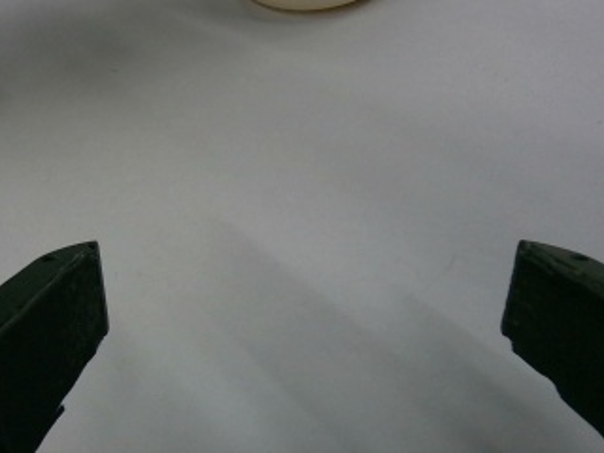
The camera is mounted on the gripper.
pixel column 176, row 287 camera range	14cm
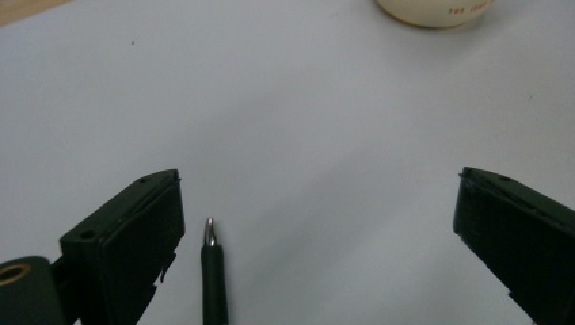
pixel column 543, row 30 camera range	24cm
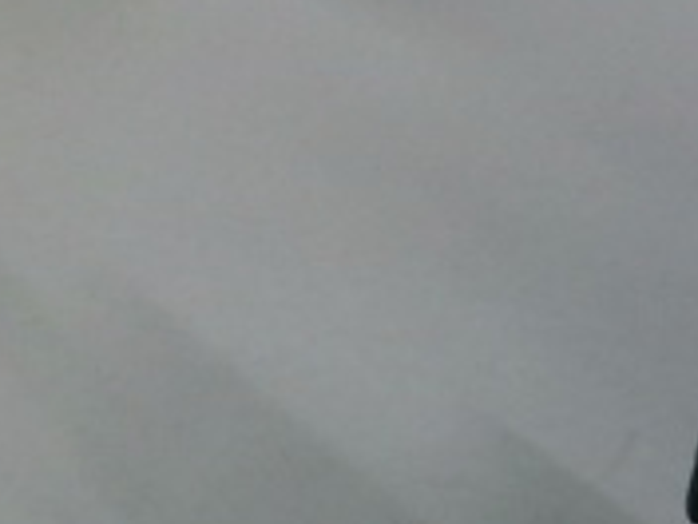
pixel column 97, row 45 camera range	18cm
